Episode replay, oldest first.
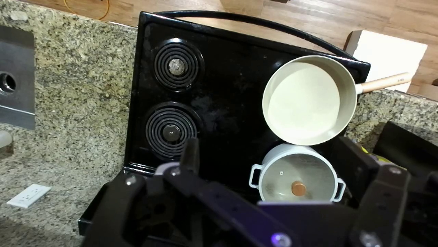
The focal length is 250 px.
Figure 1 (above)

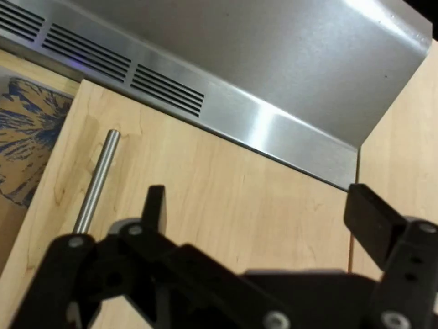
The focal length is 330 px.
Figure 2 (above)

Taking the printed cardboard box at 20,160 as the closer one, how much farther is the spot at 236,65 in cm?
roughly 8.5 cm
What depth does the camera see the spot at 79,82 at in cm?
roughly 33.8 cm
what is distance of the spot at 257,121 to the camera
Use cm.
roughly 40.9 cm
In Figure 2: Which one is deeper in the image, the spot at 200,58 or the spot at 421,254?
the spot at 200,58
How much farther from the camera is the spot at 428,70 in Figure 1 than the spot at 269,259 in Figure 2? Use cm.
127.4 cm
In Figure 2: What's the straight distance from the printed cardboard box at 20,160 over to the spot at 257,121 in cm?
roughly 25.9 cm
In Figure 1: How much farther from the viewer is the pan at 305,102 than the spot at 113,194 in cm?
roughly 59.2 cm
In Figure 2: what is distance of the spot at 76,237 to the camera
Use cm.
roughly 10.6 cm
